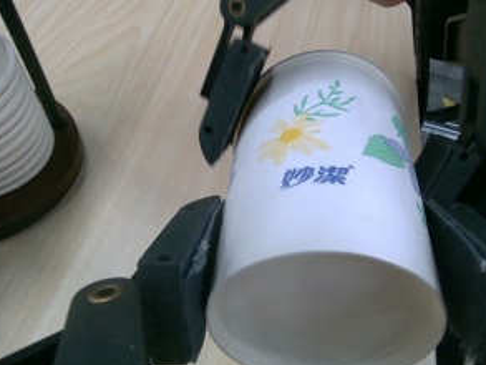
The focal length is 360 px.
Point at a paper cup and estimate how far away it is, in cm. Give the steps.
Pixel: (327, 311)
Edges: (224, 218), (423, 218)
Size in pixels = 423 - 224 = 199 px
True size: about 4.5 cm
Depth = focal length * true size / size in pixels = 360 * 4.5 / 199 = 8.1 cm
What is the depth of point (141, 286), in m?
0.07
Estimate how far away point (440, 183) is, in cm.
11.5
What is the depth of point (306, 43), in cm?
32.2
